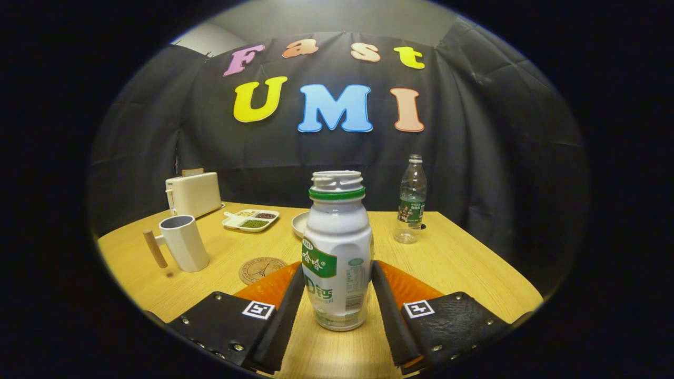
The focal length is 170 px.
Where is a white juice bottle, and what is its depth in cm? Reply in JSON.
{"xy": [337, 252], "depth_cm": 10.2}
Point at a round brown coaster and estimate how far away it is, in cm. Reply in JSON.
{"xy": [261, 269], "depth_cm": 23.9}
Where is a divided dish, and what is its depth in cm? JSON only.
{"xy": [251, 219], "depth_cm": 45.4}
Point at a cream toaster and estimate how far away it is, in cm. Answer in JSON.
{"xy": [194, 193], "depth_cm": 47.6}
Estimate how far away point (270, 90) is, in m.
0.69
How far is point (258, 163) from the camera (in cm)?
77.8
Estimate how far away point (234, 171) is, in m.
0.80
